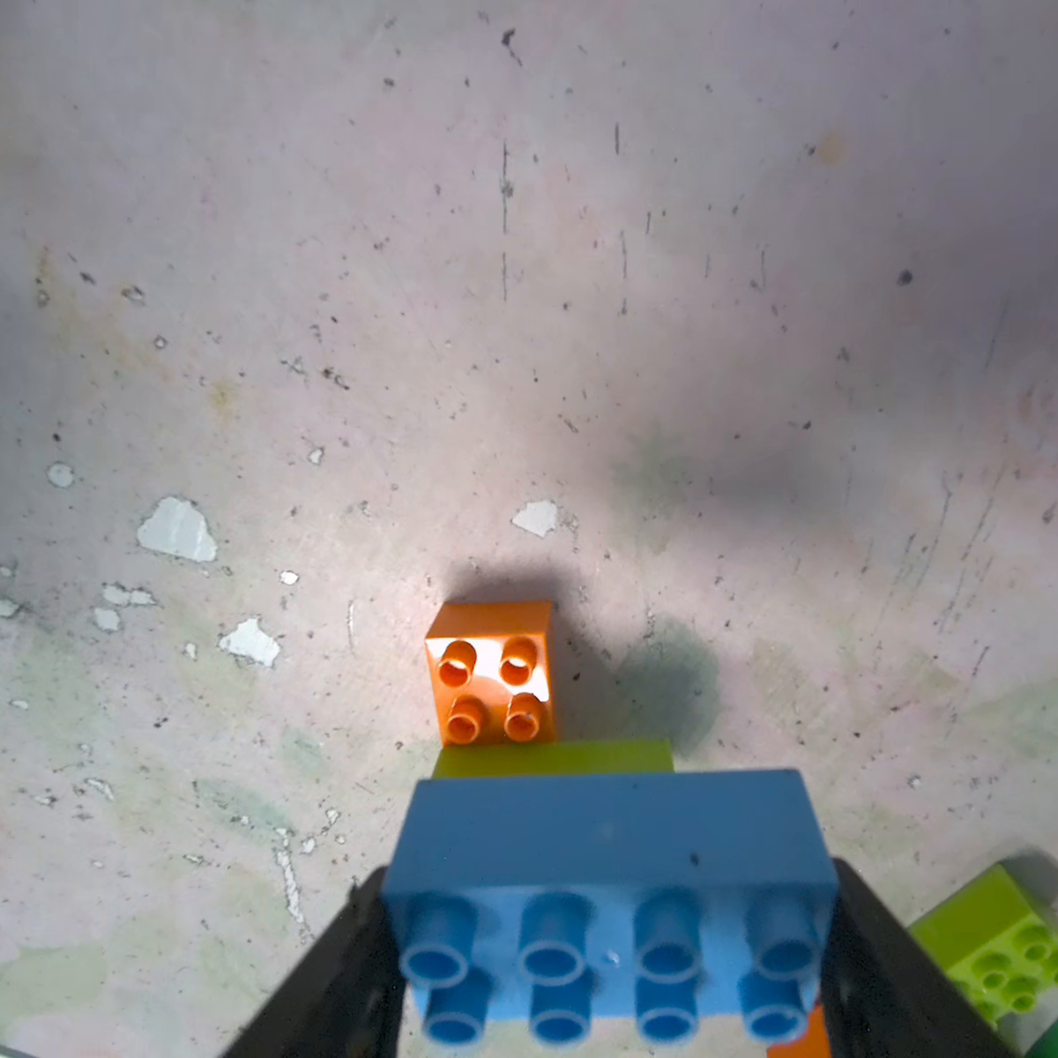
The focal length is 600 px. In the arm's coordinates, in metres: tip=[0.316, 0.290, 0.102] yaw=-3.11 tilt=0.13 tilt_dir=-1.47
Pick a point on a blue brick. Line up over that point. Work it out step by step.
Blue brick: pixel (583, 897)
Going straight down, the gripper lands at: (598, 886)
Gap right in the image ≈ -0.003 m
Gap up in the image ≈ 0.012 m
Image right, in the arm's axes = (cos(yaw), sin(yaw)) = (cos(-3.11), sin(-3.11)) = (-1.000, -0.032)
Image up, in the arm's axes = (-sin(yaw), cos(yaw)) = (0.032, -1.000)
Move = gap right · image right + gap up · image up = -0.003 · (-1.000, -0.032) + 0.012 · (0.032, -1.000) = (0.003, -0.012) m
Goal = tip + move = (0.316, 0.290) + (0.003, -0.012) = (0.319, 0.278) m
Distance to move = √(0.003² + (-0.012)²) = 0.012 m
Lined up before the move (within 0.02 m)? 0.012 < 0.02, so yes
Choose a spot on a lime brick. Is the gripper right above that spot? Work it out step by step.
Lime brick: pixel (994, 938)
Going straight down, the gripper lands at: (598, 886)
Gap right in the image ≈ 0.128 m
Gap up in the image ≈ -0.095 m
Image right, in the arm's axes = (cos(yaw), sin(yaw)) = (cos(-3.11), sin(-3.11)) = (-1.000, -0.032)
Image up, in the arm's axes = (-sin(yaw), cos(yaw)) = (0.032, -1.000)
Move = gap right · image right + gap up · image up = 0.128 · (-1.000, -0.032) + (-0.095) · (0.032, -1.000) = (-0.131, 0.091) m
Goal = tip + move = (0.316, 0.290) + (-0.131, 0.091) = (0.185, 0.381) m
Distance to move = √((-0.131)² + 0.091²) = 0.160 m
Lined up (within 0.02 m)? 0.160 ≥ 0.02, so no
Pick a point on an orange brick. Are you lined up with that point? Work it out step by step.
Orange brick: pixel (489, 641)
Going straight down, the gripper lands at: (598, 886)
Gap right in the image ≈ -0.027 m
Gap up in the image ≈ 0.012 m
Image right, in the arm's axes = (cos(yaw), sin(yaw)) = (cos(-3.11), sin(-3.11)) = (-1.000, -0.032)
Image up, in the arm's axes = (-sin(yaw), cos(yaw)) = (0.032, -1.000)
Move = gap right · image right + gap up · image up = -0.027 · (-1.000, -0.032) + 0.012 · (0.032, -1.000) = (0.027, -0.011) m
Goal = tip + move = (0.316, 0.290) + (0.027, -0.011) = (0.343, 0.279) m
Distance to move = √(0.027² + (-0.011)²) = 0.029 m
Lined up (within 0.02 m)? 0.029 ≥ 0.02, so no
